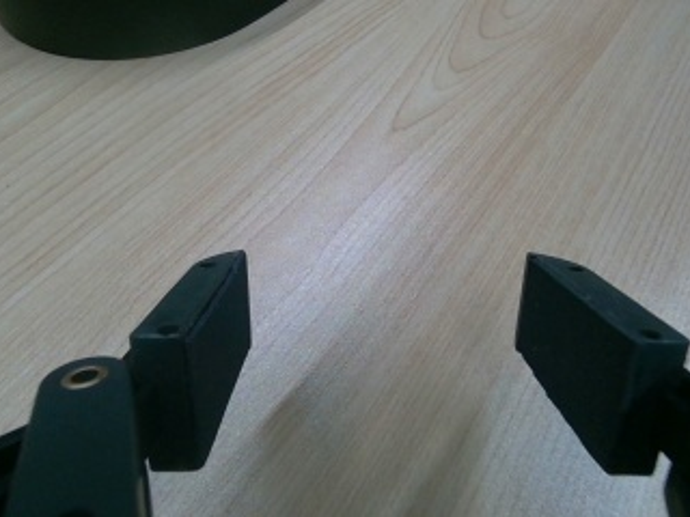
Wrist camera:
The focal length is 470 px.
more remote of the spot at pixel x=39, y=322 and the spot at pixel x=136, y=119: The spot at pixel x=136, y=119.
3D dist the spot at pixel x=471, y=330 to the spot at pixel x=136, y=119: 5.7 in.
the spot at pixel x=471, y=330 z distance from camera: 5.1 in.
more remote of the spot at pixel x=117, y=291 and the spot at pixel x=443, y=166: The spot at pixel x=443, y=166.
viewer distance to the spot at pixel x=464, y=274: 5.5 in.
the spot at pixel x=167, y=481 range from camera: 4.2 in.
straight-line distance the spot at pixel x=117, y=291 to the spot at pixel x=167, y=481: 2.2 in.
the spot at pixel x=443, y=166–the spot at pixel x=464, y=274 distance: 1.8 in.
